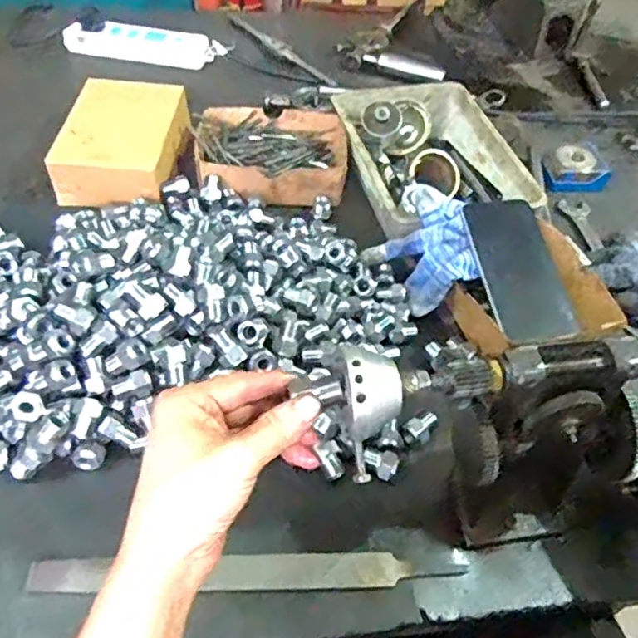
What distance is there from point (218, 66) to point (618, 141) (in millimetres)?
583

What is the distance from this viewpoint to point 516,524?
47.3cm

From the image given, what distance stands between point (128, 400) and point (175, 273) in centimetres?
10.6

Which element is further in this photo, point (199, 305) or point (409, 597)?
point (199, 305)

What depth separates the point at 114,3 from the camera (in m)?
2.14

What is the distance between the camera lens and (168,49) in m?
0.91

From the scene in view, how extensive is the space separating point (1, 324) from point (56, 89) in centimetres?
47.2

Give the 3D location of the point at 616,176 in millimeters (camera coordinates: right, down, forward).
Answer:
(388, -186, 806)

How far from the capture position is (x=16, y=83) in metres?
0.86

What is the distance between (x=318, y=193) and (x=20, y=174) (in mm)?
351

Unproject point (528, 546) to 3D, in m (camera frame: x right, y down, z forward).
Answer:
(0.159, 0.172, 0.468)

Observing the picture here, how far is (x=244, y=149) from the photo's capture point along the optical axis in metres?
0.74

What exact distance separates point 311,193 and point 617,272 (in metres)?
0.34

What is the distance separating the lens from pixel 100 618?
274 millimetres

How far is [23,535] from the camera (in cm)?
45.3

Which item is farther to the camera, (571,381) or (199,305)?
(199,305)

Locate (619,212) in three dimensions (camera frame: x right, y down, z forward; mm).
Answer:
(373, -132, 767)

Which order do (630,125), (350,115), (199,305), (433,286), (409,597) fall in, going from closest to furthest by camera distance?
(409,597) < (199,305) < (433,286) < (350,115) < (630,125)

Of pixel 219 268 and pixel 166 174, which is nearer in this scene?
pixel 219 268

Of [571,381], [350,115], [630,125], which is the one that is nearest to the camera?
[571,381]

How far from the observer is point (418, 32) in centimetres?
107.3

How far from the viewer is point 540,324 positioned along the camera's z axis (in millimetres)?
607

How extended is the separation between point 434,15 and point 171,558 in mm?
1026
